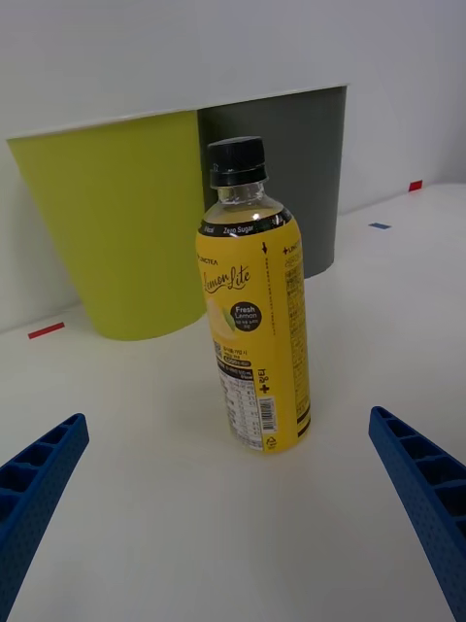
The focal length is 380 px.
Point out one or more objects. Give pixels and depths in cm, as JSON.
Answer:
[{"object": "yellow-labelled bottle", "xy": [254, 322], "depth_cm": 22.0}]

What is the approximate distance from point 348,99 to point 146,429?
2.155ft

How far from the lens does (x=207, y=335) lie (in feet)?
1.416

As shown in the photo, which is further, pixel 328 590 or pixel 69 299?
pixel 69 299

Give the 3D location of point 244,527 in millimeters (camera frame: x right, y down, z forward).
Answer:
(8, 127, 225)

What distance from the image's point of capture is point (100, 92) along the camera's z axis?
481 millimetres

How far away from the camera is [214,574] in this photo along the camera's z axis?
0.203 meters

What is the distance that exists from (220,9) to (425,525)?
2.103 feet

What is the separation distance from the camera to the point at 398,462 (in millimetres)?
113

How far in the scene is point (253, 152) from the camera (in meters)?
0.192

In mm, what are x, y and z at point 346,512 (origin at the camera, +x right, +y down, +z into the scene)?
(67, 117, 222)

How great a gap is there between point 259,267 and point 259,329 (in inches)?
1.52

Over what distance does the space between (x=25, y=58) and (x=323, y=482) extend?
1.744 ft

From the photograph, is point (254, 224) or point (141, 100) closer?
point (254, 224)

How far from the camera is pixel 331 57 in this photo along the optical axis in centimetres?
62.6

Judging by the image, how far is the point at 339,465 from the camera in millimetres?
255

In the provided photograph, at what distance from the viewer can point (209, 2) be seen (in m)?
0.513

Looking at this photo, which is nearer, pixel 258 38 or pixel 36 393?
pixel 36 393
